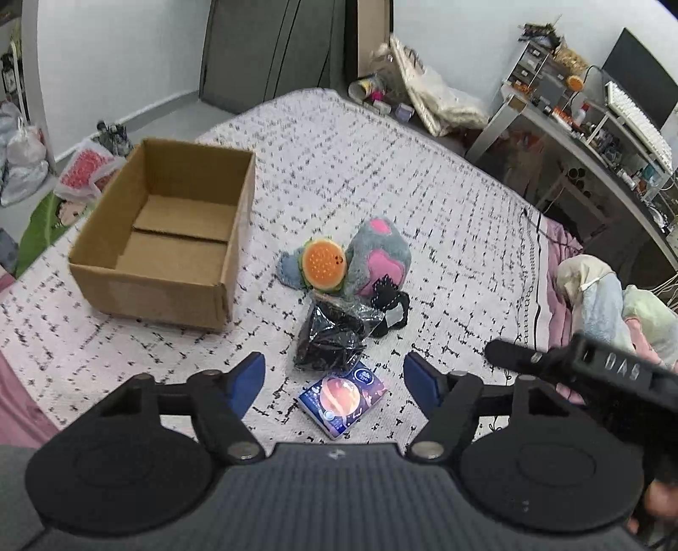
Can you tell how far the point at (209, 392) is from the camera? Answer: 3.4 in.
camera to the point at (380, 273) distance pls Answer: 12.6 in.
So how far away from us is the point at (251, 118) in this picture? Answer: 20.9 in.
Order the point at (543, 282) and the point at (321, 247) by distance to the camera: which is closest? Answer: The point at (321, 247).
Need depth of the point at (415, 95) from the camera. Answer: 30.3 in.
